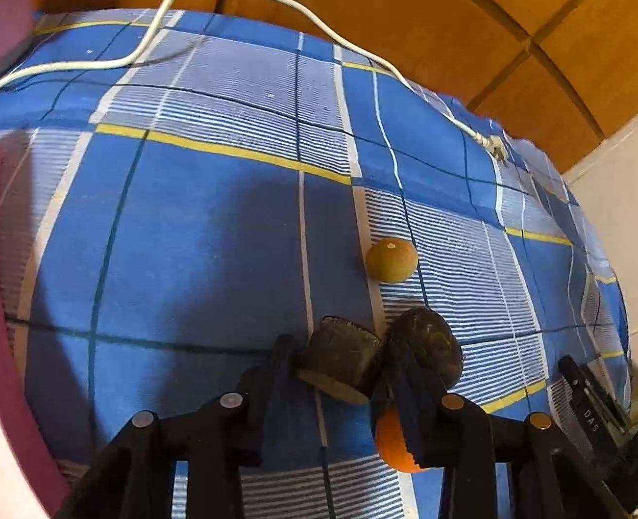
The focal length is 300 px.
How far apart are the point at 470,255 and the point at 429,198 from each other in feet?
0.183

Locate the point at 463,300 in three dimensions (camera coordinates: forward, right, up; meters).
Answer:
(0.188, 0.098, -0.028)

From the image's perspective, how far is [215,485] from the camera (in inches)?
1.79

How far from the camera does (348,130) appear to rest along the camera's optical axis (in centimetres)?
21.5

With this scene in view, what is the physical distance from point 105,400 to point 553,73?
61.9 centimetres

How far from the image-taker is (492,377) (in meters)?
0.167

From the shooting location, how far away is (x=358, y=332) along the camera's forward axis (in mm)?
107

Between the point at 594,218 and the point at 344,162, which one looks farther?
the point at 594,218

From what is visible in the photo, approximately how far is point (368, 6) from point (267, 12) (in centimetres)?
11.5

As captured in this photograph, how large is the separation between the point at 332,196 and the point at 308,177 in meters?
0.019

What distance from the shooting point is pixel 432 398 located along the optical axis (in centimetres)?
7.4

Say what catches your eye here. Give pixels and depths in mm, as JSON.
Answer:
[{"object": "orange", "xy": [394, 442], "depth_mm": 103}, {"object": "blue checked cloth", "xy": [196, 226], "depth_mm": 133}, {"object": "small yellow-green fruit", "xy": [392, 261], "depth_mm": 153}]

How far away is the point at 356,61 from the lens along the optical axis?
0.854 ft

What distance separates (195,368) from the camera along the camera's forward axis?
0.348 ft

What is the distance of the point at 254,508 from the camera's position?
86 mm

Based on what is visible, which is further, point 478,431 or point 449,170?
point 449,170

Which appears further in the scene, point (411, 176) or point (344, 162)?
point (411, 176)

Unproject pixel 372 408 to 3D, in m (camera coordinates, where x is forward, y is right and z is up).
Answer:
(0.127, 0.024, -0.070)
